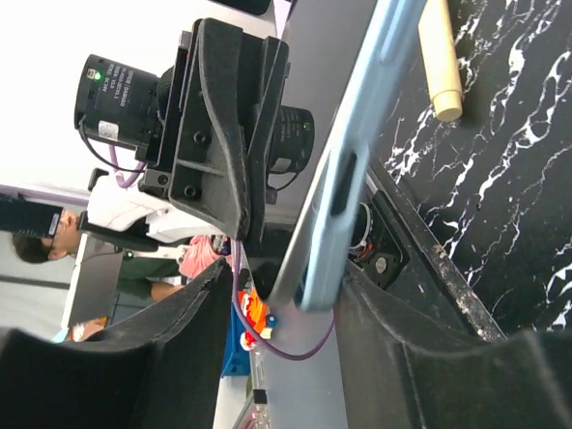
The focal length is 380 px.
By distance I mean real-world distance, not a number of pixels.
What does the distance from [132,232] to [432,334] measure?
0.508m

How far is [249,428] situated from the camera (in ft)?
2.697

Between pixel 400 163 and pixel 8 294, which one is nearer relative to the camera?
pixel 400 163

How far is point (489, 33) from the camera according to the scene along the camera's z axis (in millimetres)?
376

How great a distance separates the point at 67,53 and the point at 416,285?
638 millimetres

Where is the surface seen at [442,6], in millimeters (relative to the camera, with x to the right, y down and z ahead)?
(176, -235, 423)

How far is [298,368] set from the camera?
0.651 meters

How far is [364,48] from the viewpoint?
0.286 ft

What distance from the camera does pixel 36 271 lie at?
9.751ft

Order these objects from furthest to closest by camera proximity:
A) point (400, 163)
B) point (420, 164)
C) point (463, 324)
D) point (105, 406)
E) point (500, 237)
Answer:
point (400, 163) > point (420, 164) > point (463, 324) > point (500, 237) > point (105, 406)

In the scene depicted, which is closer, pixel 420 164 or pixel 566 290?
pixel 566 290

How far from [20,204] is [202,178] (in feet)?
2.717

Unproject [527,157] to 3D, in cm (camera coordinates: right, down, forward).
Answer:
(19.8, -4.7, 30.9)

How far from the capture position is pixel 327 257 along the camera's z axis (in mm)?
113

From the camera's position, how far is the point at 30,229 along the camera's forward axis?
2.819 ft

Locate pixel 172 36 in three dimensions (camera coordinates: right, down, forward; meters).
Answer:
(-0.188, -0.295, 0.624)

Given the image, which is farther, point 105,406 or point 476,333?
point 476,333

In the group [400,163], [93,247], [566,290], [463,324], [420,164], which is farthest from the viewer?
[93,247]

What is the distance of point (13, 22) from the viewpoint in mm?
576

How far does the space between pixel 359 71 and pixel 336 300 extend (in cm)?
7.1

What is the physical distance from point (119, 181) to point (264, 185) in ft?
1.025

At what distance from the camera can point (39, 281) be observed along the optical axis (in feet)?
9.624

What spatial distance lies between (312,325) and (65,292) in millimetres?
2958
